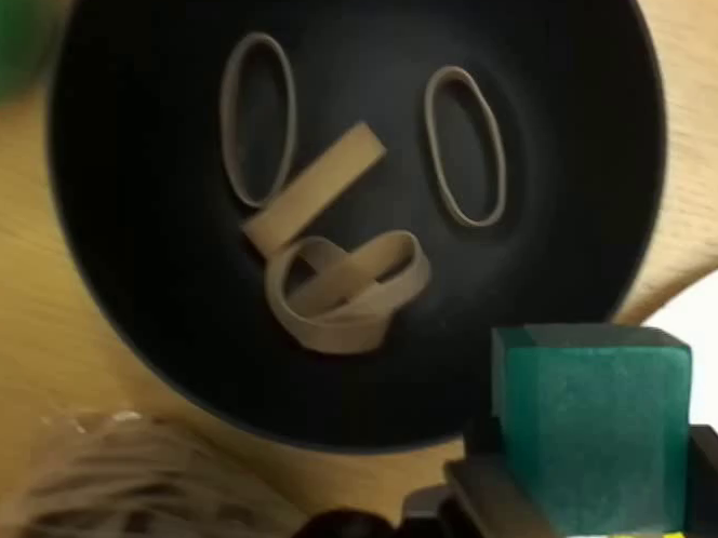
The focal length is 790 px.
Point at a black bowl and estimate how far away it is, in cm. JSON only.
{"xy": [539, 28], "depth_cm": 25.2}
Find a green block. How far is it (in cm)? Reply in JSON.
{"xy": [592, 379], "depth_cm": 15.1}
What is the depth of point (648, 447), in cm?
15.5
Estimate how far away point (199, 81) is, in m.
0.261
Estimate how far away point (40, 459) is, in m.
0.287
